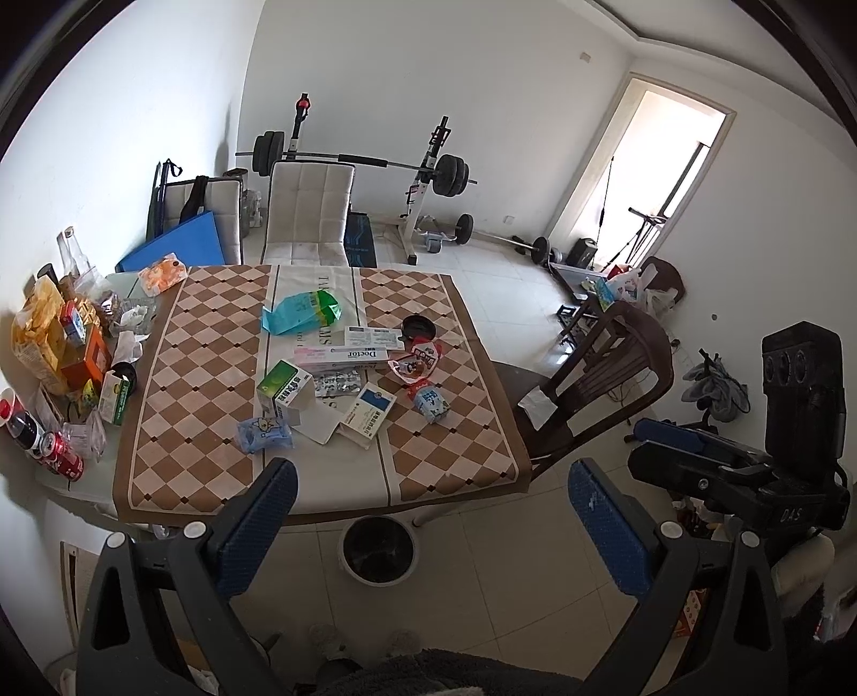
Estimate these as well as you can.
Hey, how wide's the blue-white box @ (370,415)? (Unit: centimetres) I'd put it at 6.9 centimetres.
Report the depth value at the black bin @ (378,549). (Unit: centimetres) 100.4 centimetres.
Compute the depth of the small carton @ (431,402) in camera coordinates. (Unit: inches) It's roughly 27.2 inches from the lens.
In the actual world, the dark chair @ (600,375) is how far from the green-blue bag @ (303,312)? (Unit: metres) roughly 1.038 metres
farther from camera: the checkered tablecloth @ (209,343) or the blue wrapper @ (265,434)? I think the checkered tablecloth.
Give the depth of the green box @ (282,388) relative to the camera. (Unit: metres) It's roughly 0.546 metres from the lens.
